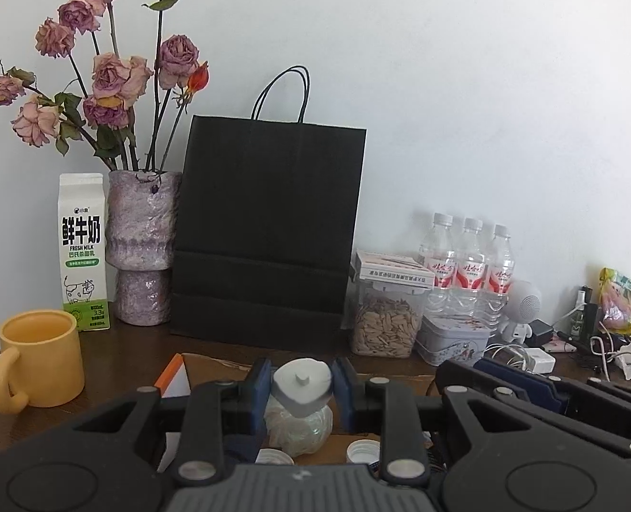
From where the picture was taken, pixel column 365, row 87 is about 22.5 in away.
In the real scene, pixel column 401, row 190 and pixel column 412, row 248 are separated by 4.2 in, point to point.
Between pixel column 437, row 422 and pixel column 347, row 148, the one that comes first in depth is pixel column 437, row 422.
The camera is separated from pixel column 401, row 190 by 23.8 in.
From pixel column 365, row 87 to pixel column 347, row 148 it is 7.1 in.
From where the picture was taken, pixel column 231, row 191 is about 19.2 in away.
